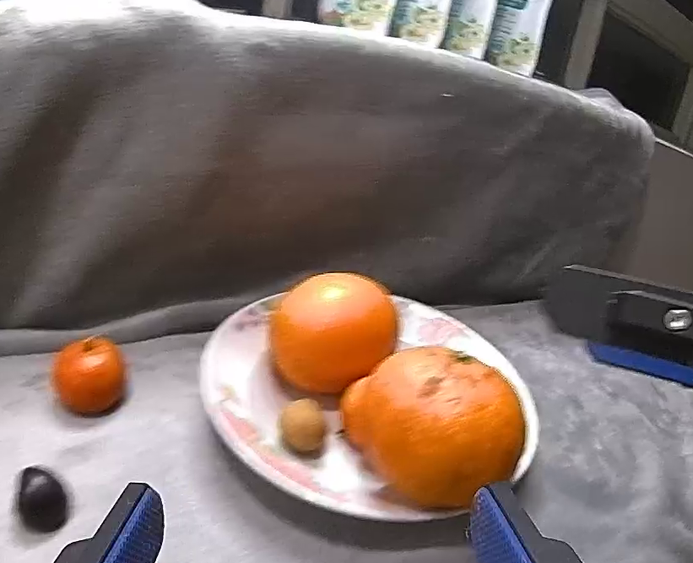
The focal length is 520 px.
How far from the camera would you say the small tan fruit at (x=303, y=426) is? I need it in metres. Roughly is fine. Looks like 0.24 m.
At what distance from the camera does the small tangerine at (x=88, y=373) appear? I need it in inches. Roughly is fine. 9 in or so.
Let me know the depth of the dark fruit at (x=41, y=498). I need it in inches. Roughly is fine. 7 in or so.
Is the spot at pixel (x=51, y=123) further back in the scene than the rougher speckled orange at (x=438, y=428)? Yep
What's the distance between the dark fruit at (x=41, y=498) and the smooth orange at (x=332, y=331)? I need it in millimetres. It's about 158 mm.
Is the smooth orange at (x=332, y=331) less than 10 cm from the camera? Nope
